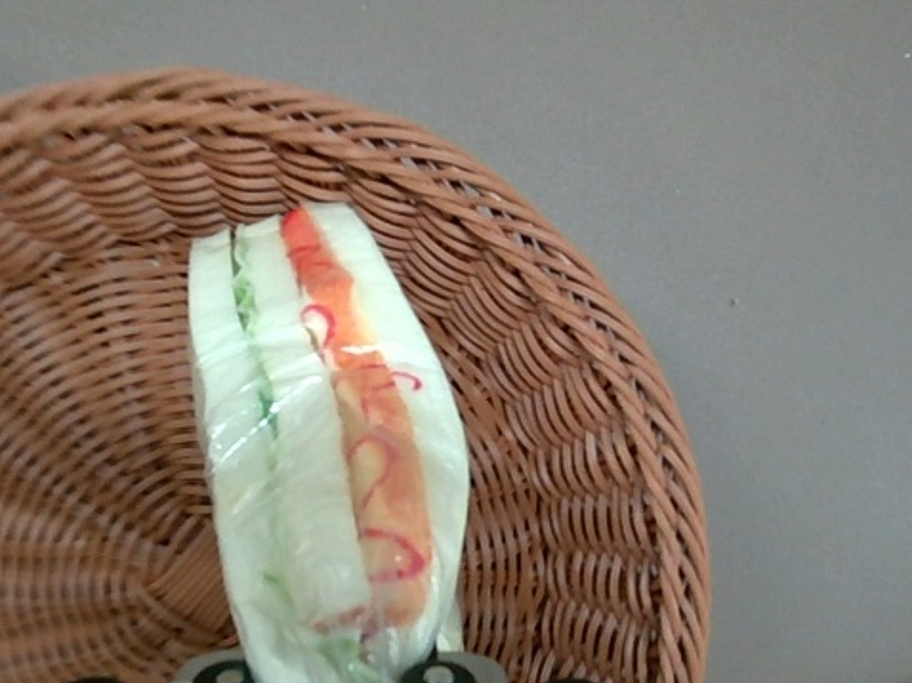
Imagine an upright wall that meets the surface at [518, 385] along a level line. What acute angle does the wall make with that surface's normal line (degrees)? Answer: About 65 deg
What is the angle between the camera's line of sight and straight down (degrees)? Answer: About 9 deg
